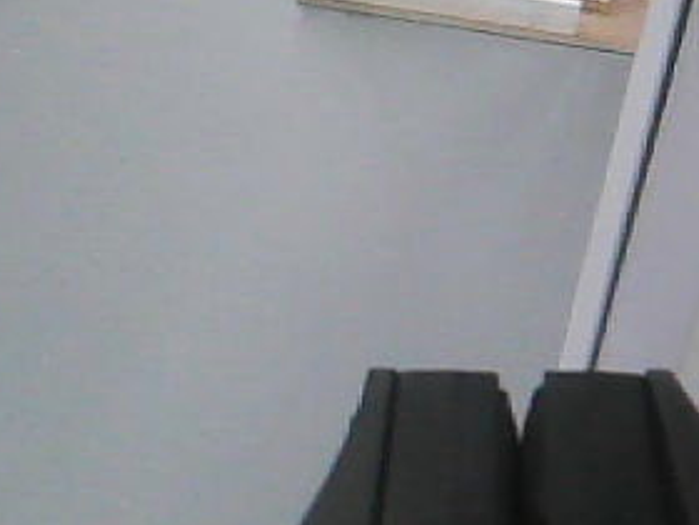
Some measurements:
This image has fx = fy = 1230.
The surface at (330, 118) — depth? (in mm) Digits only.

2288

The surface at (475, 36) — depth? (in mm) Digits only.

2628

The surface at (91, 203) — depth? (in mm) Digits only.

2007

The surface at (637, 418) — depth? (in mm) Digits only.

104

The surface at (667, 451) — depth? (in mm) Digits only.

98

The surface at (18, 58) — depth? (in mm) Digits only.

2364

